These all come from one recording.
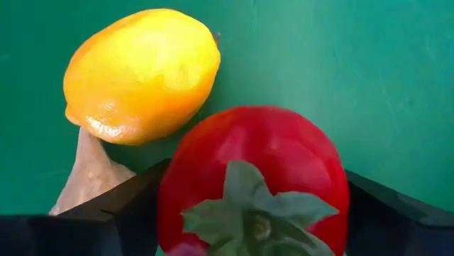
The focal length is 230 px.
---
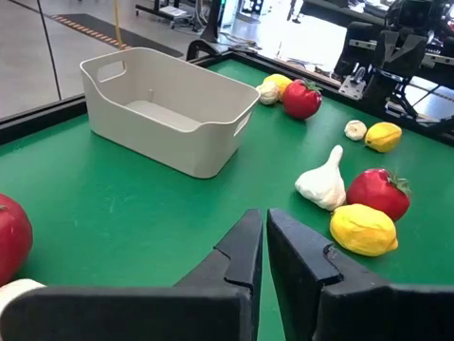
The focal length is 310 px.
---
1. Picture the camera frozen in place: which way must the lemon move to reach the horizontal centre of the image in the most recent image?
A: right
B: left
B
